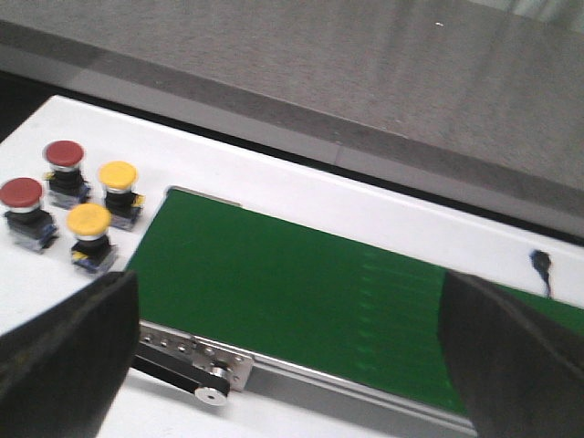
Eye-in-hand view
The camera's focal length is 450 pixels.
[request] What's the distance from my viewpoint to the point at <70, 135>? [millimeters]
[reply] It's about 590 mm away.
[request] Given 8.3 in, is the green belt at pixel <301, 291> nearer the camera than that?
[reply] Nope
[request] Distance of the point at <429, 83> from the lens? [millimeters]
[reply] Somewhere near 692 mm.
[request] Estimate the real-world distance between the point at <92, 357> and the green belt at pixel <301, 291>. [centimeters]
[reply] About 34.1 cm.
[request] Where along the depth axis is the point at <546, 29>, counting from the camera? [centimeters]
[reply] About 98.7 cm.
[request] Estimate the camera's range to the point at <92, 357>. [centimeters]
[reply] Depth: 8.0 cm.
